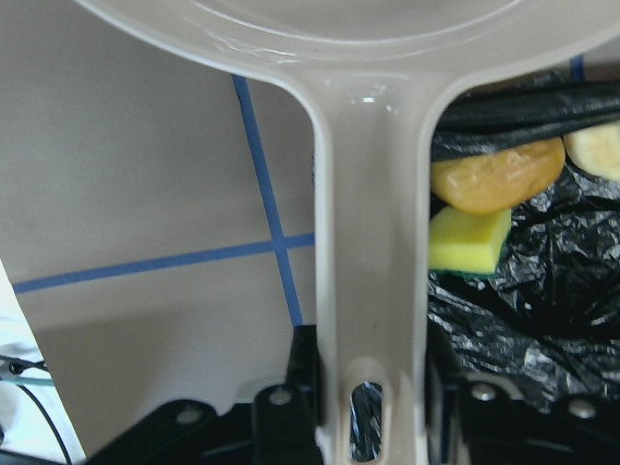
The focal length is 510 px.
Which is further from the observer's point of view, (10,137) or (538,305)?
(10,137)

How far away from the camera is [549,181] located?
13.56 inches

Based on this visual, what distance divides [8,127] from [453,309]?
0.38 metres

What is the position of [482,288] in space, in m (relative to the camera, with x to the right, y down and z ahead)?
(0.133, 0.043, 0.388)

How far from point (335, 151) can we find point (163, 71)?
281mm

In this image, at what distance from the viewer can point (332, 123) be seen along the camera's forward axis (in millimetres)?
146

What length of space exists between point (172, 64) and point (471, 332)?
30.5 cm

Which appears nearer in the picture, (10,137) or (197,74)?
(197,74)

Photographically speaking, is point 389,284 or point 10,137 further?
point 10,137

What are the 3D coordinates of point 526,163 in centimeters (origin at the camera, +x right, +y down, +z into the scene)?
(14.3, -4.5, 33.0)

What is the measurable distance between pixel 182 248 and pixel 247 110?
0.13 meters

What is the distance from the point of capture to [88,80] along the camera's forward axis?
391 mm

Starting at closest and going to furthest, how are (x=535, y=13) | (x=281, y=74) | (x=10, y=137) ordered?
(x=281, y=74), (x=535, y=13), (x=10, y=137)

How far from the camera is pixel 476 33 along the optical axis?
0.18 m

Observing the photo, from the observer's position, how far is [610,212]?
0.36m

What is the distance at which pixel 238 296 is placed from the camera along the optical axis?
1.445 feet

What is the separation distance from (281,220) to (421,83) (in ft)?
0.91

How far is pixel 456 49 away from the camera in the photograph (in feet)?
0.57

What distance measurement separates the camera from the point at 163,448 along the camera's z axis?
9.6 cm

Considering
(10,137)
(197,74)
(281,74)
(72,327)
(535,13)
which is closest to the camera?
(281,74)

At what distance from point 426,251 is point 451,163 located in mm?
208

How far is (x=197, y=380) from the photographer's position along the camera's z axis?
18.60 inches

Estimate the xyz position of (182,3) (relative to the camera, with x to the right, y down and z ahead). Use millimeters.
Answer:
(-44, -79, 178)
